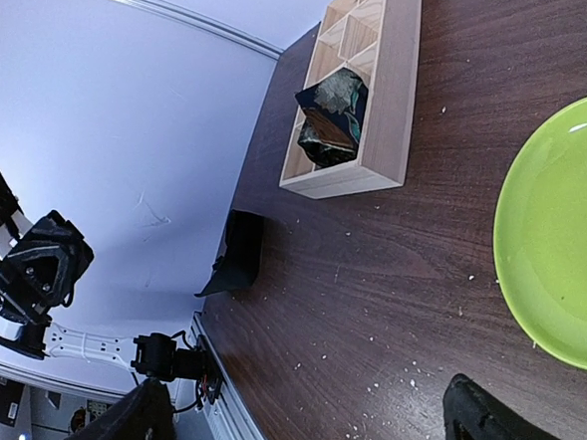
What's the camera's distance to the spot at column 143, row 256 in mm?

769 millimeters

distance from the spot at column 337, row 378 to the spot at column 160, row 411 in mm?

248 millimeters

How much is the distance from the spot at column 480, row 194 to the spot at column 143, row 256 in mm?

753 millimeters

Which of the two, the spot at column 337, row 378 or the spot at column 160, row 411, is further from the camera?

the spot at column 337, row 378

